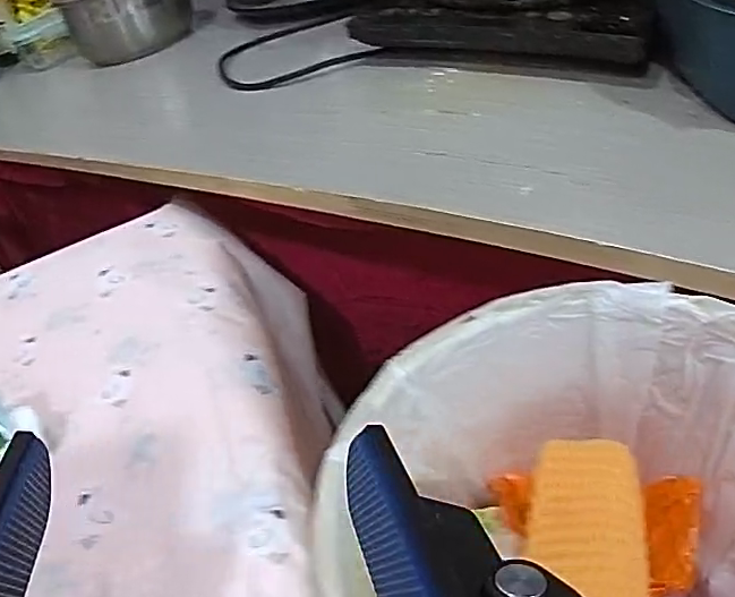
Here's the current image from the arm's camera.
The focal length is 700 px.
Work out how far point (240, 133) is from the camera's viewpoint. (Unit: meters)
0.564
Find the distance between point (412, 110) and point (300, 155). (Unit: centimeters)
9.8
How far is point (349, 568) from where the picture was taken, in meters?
0.265
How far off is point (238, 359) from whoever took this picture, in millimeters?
390
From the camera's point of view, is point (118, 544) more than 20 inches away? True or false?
false
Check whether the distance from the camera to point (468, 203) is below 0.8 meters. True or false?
true
